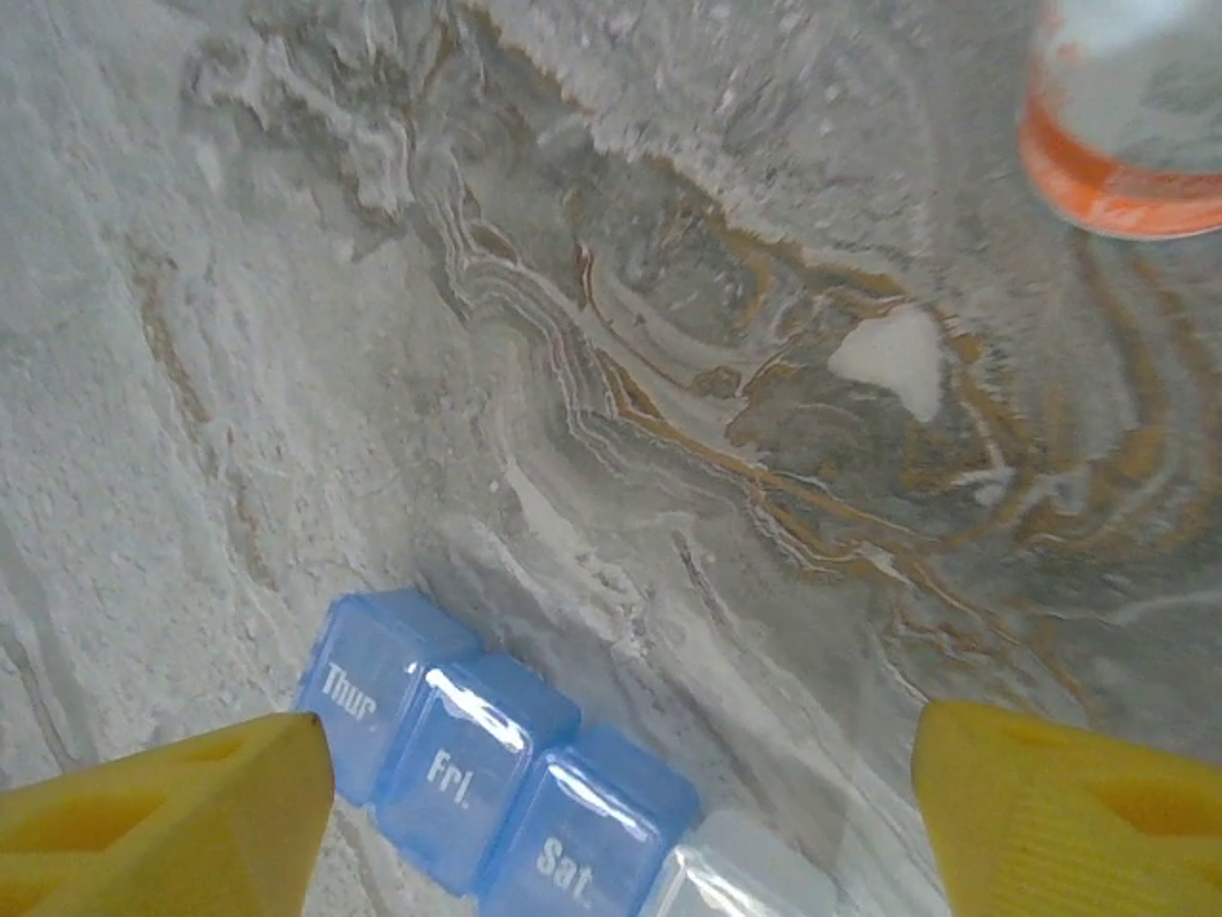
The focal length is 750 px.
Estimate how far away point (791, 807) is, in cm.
14.0
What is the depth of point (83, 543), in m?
0.23
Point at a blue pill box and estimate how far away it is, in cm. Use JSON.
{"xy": [485, 715], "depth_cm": 14.3}
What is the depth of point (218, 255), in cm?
21.4
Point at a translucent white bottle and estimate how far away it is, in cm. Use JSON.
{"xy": [1121, 106], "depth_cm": 8.8}
